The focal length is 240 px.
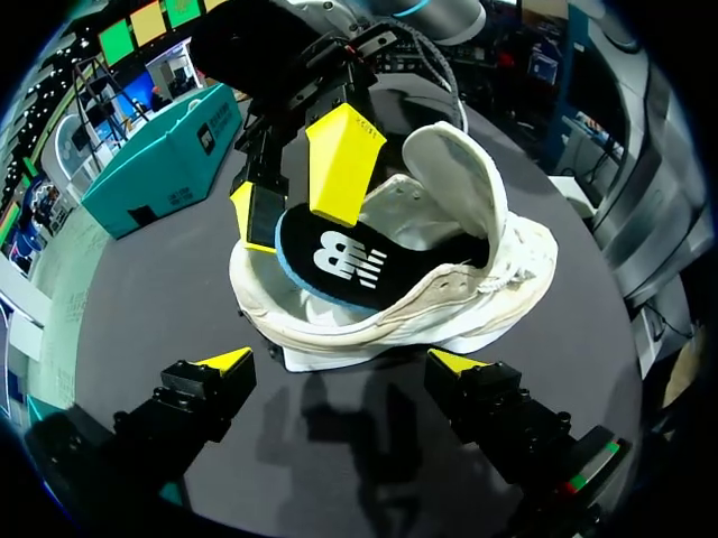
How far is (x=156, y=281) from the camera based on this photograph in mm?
262

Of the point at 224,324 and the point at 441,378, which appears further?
the point at 224,324

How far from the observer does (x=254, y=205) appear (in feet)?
0.364

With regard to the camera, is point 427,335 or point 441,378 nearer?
point 441,378

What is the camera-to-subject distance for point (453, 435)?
0.148 metres

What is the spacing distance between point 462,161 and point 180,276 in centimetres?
33.5

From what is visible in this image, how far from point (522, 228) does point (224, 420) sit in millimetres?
228

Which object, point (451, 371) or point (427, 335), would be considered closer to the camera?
point (451, 371)

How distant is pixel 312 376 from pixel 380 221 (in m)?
0.140

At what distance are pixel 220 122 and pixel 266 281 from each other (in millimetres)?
481

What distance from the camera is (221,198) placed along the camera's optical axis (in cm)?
33.4

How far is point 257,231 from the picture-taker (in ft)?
0.363

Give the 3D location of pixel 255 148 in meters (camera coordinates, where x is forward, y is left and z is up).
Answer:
(0.130, 0.062, 0.077)

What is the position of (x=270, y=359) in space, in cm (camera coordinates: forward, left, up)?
(19.9, 7.4, -8.4)

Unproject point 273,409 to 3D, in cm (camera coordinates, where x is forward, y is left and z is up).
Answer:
(17.4, 6.9, -12.4)

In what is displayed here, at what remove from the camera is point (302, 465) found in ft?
0.477

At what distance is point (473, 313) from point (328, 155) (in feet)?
0.446

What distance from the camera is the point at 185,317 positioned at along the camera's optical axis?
8.98 inches

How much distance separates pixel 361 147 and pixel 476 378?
0.091 m

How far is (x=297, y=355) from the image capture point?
0.586 ft

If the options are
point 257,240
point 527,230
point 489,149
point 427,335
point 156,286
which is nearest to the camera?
point 257,240

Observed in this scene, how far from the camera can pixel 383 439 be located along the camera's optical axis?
15.4 centimetres

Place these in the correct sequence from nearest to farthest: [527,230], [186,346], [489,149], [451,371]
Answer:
[451,371], [527,230], [186,346], [489,149]
